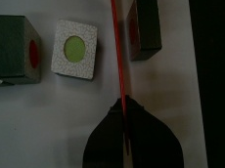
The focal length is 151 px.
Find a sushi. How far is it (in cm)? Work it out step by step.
Location: (75, 50)
Edge pixels: (54, 46), (95, 52)
Size in the image = √((95 − 54)² + (52 − 46)²) = 41 px
Physical size ≈ 3.1 cm
Distance from the camera = focal length × physical size / size in the image = 151 × 3.1 / 41 = 11.4 cm
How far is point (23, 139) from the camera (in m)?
0.131
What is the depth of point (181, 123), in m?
0.155
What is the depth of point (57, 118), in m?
0.135
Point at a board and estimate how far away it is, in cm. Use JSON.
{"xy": [53, 146], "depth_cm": 13.4}
